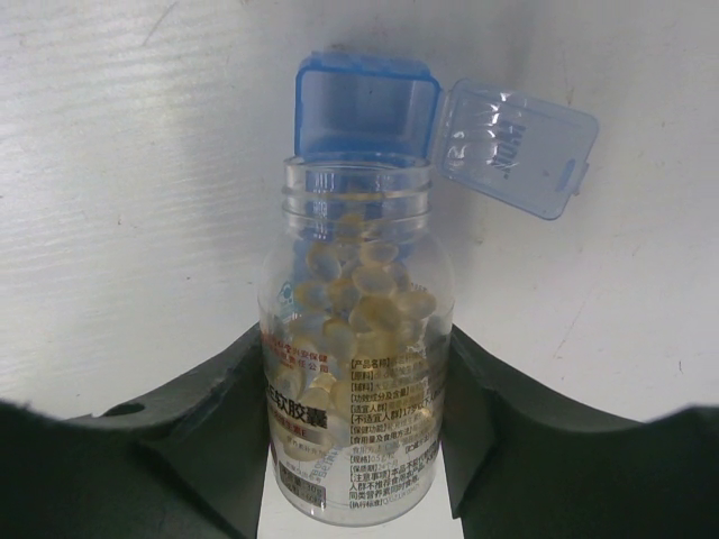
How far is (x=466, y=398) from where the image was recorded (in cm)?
9.8

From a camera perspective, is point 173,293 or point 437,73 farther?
point 173,293

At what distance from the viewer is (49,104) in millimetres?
130

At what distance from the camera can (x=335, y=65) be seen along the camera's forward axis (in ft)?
0.39

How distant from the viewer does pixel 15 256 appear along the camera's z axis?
0.16m

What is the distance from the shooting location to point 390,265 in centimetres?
9.5

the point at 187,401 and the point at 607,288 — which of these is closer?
the point at 187,401

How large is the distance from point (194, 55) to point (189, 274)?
0.271ft

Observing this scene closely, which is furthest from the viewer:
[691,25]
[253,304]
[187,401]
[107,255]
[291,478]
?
[253,304]

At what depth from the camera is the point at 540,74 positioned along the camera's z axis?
136 mm

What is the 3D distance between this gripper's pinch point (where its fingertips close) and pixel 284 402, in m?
0.05

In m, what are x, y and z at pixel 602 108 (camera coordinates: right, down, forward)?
(0.081, -0.055, 0.145)

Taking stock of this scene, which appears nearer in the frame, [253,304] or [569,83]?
[569,83]

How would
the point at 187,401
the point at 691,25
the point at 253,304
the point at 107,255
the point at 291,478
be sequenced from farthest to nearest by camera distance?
the point at 253,304 > the point at 107,255 > the point at 691,25 > the point at 291,478 > the point at 187,401

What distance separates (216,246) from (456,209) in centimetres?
9.2

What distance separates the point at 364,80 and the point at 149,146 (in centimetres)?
7.4

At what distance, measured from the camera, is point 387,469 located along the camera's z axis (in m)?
0.10

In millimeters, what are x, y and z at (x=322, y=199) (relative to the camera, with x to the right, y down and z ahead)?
(-8, -15, 91)

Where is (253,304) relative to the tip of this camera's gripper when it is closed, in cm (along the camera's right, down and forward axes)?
(-4.5, -0.4, 3.7)

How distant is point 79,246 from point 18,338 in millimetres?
64

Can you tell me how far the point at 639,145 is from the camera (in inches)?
6.08

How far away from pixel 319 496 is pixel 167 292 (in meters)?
0.11

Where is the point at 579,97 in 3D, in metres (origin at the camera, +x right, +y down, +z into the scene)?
(0.071, -0.057, 0.142)

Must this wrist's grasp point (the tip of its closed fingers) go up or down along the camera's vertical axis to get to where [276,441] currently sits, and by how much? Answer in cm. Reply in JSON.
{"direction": "down", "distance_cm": 2.6}

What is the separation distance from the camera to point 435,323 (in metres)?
0.10

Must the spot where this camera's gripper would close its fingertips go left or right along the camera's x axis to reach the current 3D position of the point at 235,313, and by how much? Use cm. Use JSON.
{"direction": "left", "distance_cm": 5.3}

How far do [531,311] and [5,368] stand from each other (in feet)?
0.80
